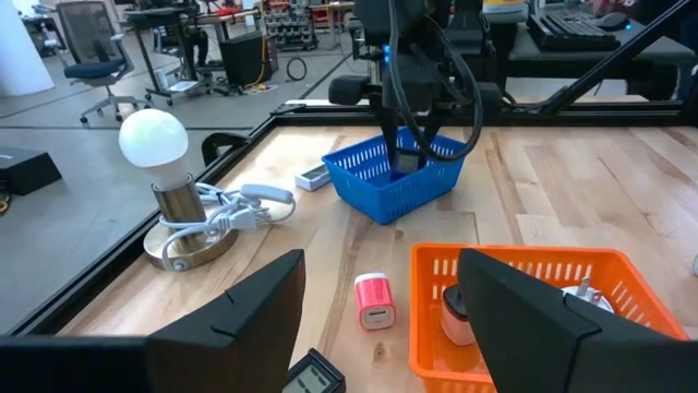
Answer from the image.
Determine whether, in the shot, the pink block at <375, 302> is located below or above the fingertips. Below.
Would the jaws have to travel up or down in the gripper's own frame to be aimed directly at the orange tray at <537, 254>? Down.
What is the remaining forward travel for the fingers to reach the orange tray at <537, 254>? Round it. 13cm.
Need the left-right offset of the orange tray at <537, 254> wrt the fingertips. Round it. 13cm right.
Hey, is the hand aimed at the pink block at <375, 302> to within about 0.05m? No.
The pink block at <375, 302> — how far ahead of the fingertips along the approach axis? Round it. 13cm.
